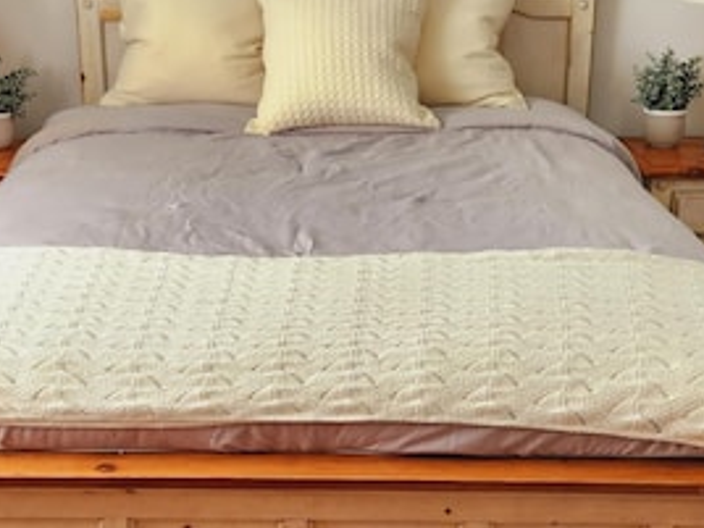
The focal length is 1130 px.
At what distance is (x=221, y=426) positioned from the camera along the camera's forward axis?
141 centimetres

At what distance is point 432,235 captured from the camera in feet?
6.36

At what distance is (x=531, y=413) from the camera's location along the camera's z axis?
4.59 ft

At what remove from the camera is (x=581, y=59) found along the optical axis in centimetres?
328

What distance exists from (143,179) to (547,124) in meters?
1.05

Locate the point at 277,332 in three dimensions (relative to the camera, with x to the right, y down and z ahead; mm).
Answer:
(-101, 91, 1521)

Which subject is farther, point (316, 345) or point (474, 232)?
point (474, 232)

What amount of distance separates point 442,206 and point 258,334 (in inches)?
27.5

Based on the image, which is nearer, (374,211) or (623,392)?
(623,392)

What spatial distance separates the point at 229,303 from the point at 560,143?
4.15 ft

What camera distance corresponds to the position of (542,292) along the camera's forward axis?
1.64m

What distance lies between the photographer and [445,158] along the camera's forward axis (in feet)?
8.10

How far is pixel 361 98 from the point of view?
2.71 m

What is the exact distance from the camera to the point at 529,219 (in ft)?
6.62

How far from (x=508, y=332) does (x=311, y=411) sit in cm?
30

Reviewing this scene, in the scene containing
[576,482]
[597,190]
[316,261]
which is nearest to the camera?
[576,482]

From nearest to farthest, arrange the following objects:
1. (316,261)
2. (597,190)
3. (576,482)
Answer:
1. (576,482)
2. (316,261)
3. (597,190)

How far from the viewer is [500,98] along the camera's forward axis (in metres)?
2.94

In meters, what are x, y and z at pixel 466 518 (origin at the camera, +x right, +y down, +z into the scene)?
(0.14, 0.32, 1.43)

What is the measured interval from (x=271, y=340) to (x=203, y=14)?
1652mm

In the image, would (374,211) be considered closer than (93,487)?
No

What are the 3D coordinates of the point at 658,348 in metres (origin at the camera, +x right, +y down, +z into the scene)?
(0.40, 0.11, 1.48)

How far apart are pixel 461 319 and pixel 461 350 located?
10 cm
